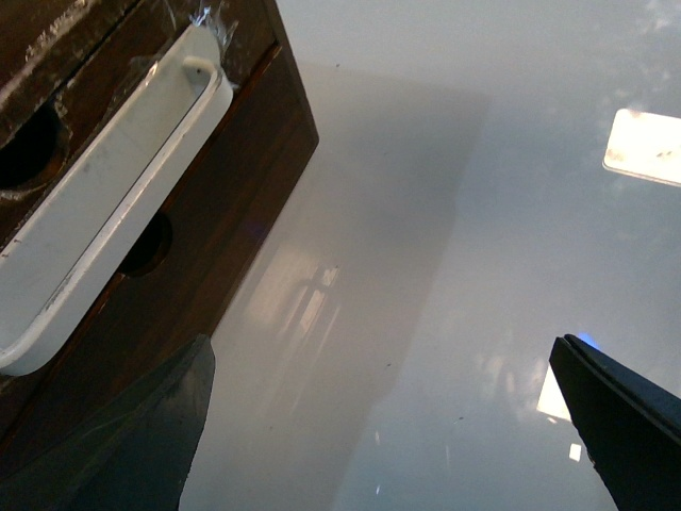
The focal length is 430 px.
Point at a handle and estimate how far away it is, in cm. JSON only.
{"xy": [57, 263], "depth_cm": 18.6}
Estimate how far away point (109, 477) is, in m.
0.06
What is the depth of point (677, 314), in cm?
28.5
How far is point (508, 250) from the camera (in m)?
0.33
